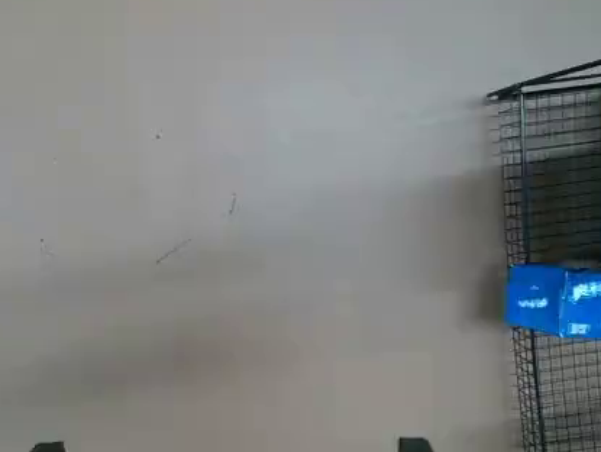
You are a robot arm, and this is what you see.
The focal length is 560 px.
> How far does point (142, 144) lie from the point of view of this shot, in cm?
About 54.2 centimetres
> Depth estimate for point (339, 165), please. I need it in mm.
About 557 millimetres
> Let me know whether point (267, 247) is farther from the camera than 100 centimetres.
Nope
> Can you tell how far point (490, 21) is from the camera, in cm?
About 55.5 centimetres
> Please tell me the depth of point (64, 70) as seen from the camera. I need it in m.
About 0.530 metres
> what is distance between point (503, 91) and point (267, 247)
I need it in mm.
About 266 millimetres
